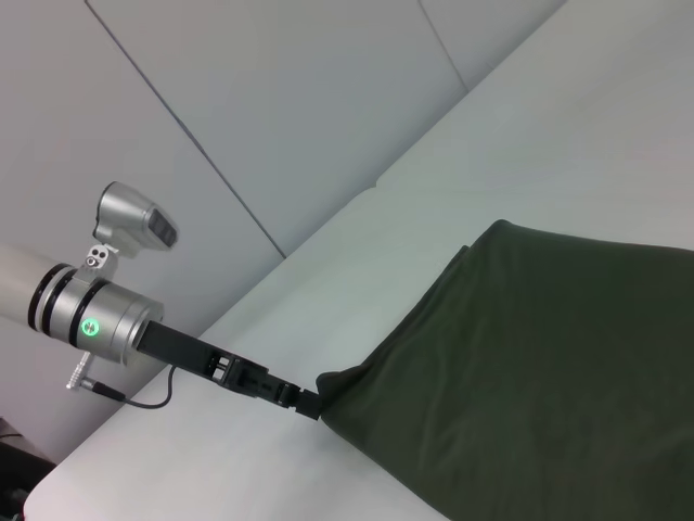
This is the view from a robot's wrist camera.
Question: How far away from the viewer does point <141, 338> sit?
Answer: 455 millimetres.

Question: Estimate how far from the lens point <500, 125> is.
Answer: 835 millimetres.

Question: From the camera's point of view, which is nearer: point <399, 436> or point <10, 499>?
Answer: Point <399, 436>.

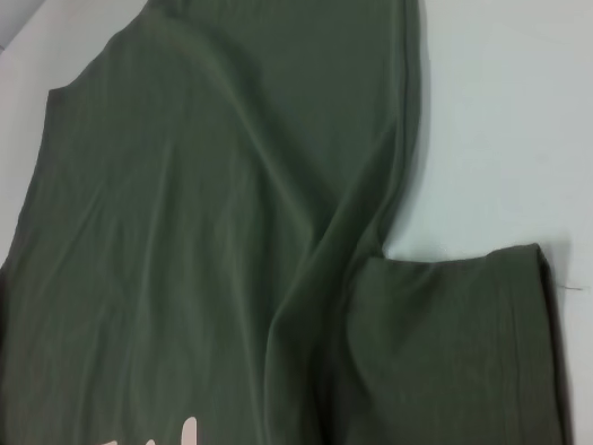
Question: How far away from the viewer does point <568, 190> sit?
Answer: 264 millimetres.

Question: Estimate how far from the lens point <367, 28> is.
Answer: 410 millimetres.

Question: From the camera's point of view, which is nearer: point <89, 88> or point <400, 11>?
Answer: Point <400, 11>.

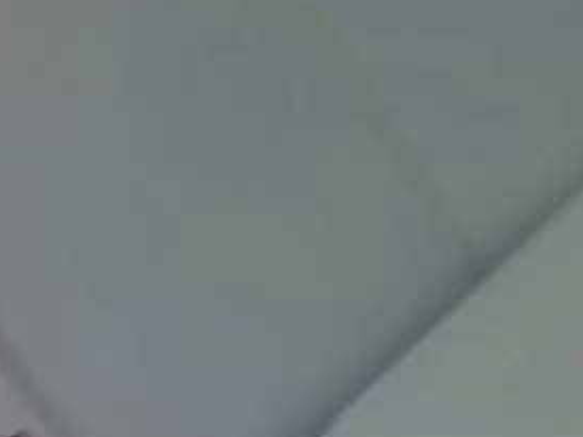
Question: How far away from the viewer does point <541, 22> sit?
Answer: 1185 millimetres.

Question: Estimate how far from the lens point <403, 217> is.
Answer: 1092 millimetres.

